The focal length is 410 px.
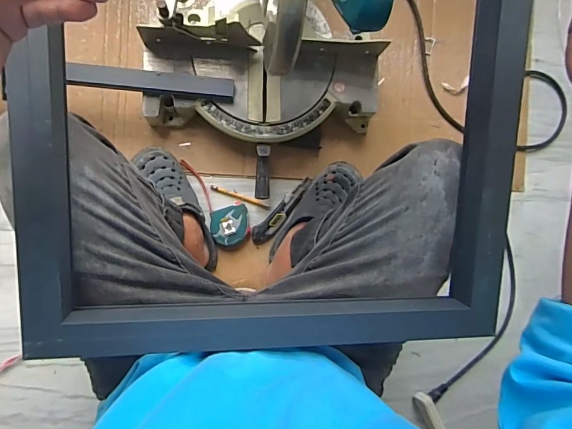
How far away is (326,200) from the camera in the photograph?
2.678 ft

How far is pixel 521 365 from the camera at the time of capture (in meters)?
0.372

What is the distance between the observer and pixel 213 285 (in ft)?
1.724

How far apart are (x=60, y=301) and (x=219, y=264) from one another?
493mm

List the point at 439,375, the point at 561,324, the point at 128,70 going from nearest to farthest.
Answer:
the point at 561,324, the point at 128,70, the point at 439,375

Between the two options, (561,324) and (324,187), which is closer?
(561,324)

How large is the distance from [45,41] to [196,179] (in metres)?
0.522

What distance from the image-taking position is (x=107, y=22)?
2.681 ft

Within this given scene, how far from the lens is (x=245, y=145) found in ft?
2.839

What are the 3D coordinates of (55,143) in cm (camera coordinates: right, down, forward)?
(-20.3, -6.3, 35.5)

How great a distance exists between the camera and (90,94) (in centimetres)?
81.6

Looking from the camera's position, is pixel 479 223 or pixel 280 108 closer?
pixel 479 223

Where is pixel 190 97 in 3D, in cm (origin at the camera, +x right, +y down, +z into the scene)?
(-18.4, -22.4, 77.8)

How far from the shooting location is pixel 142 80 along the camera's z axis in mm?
739

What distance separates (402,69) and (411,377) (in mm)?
690

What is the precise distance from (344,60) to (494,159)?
0.473m

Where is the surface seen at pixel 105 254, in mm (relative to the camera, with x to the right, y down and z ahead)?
(-193, 42, 433)

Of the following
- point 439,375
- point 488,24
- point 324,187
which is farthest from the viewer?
point 439,375

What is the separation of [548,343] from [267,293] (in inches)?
12.11

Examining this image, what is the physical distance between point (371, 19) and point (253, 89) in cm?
42.4

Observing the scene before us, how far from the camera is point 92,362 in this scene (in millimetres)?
514

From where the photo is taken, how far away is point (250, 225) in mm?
863

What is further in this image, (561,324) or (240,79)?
(240,79)
